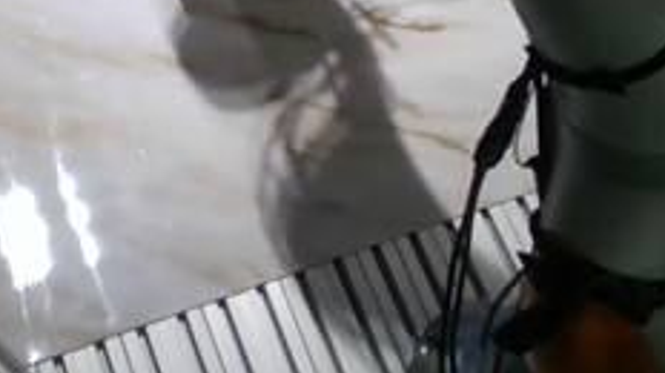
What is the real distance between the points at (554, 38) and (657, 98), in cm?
8.0
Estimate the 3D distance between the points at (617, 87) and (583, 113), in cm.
5.0
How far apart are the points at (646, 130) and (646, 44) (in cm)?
7.8
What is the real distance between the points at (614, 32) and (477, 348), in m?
0.490
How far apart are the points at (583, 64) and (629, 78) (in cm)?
3.0
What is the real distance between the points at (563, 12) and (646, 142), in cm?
13.1
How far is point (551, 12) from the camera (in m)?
0.813
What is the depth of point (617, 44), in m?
0.814
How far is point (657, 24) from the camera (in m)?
0.810
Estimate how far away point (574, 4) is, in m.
0.796
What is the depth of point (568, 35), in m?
0.822
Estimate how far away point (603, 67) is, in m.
0.835
